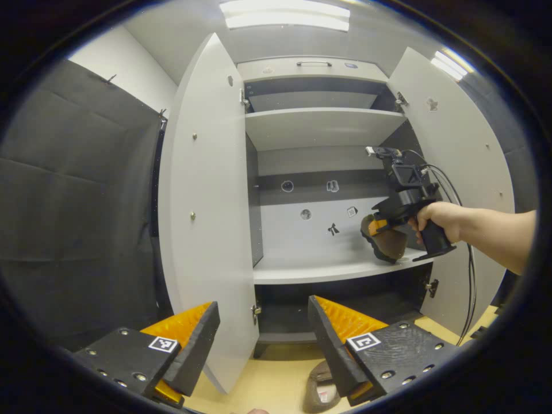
### Between the tall white shoe cabinet near (211,190) and point (356,220), how far is it (centimetres)?
60.1

### Along the viewing direction, how far away is the tall white shoe cabinet near (211,190) (centimetres)?
22.0

### Say which is more distant from the camera: point (242,264) or point (351,215).
point (351,215)

### Okay, point (372,204) versus point (272,136): which one's closer to the camera?
point (272,136)

